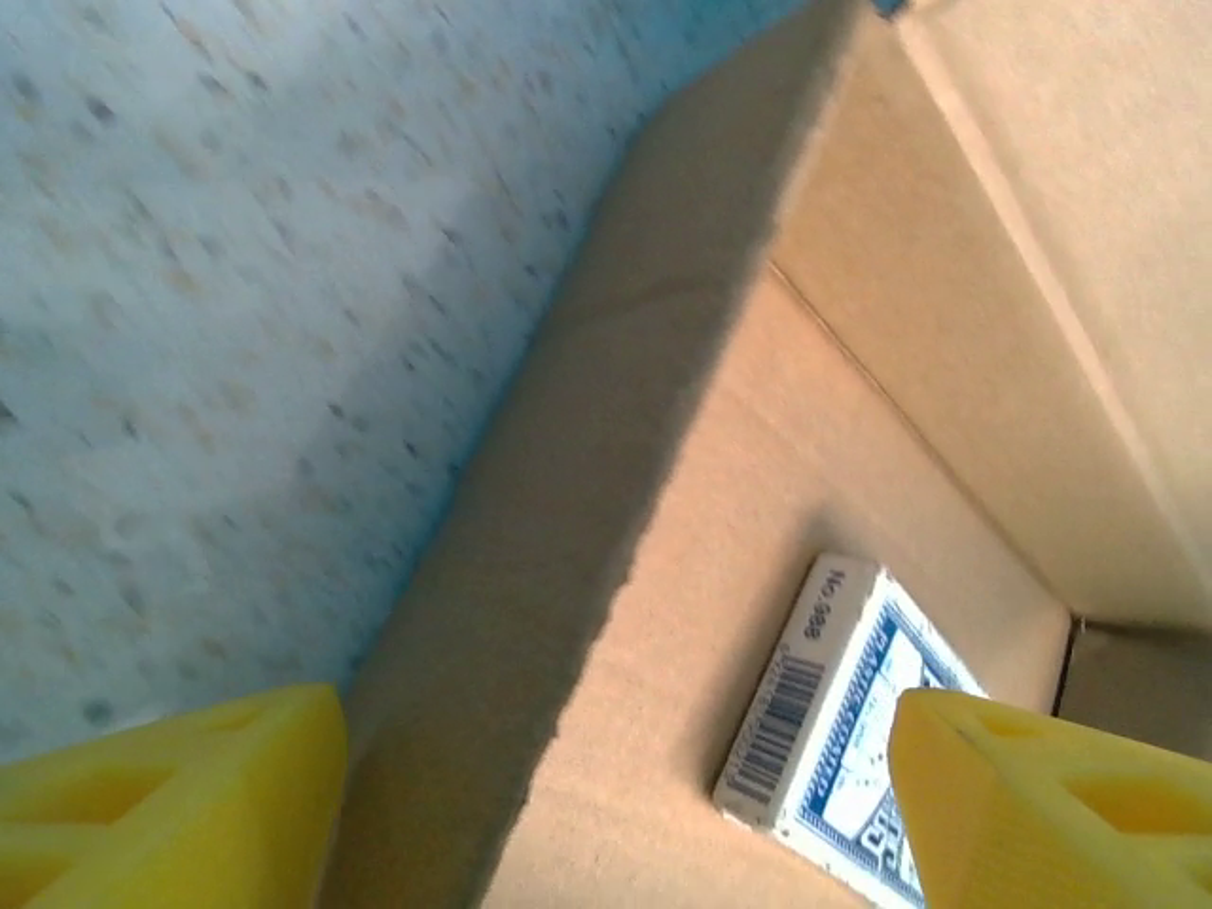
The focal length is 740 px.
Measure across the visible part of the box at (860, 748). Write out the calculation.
Physical span ~ 6.3 cm
Endpoints: (812, 860), (922, 610)
Apparent span = sqrt((922 - 812)**2 + (860 - 610)**2) = 273 px
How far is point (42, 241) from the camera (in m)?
0.090
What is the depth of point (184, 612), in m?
0.102
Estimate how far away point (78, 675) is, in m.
0.095
